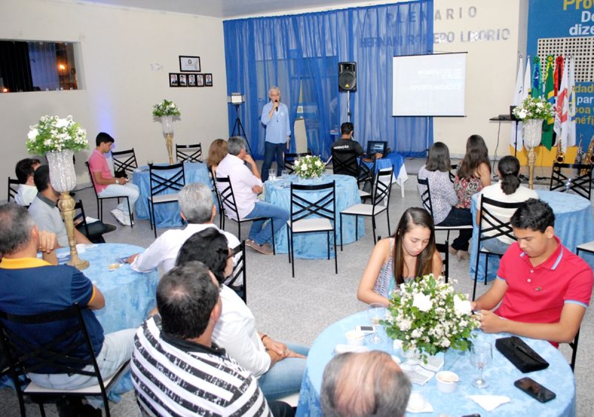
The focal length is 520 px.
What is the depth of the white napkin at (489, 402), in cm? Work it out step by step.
Edges: (468, 398), (510, 398)
Physical size ≈ 14.5 cm
Size in pixels = 510 − 468 = 42 px
Depth = focal length × physical size / size in pixels = 520 × 14.5 / 42 = 179.5 cm
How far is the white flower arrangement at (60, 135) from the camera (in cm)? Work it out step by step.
Edges: (26, 138), (86, 131)
Physical size ≈ 37.4 cm
Size in pixels = √((86 − 26)² + (138 − 131)²) = 60 px
Depth = focal length × physical size / size in pixels = 520 × 37.4 / 60 = 324.1 cm
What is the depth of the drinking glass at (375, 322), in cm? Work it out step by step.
Edges: (375, 304), (376, 344)
Physical size ≈ 18.7 cm
Size in pixels = √((376 − 375)² + (344 − 304)²) = 40 px
Depth = focal length × physical size / size in pixels = 520 × 18.7 / 40 = 243.1 cm
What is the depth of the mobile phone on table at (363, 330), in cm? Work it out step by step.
Edges: (354, 329), (375, 329)
Physical size ≈ 9.1 cm
Size in pixels = 375 − 354 = 21 px
Depth = focal length × physical size / size in pixels = 520 × 9.1 / 21 = 225.3 cm
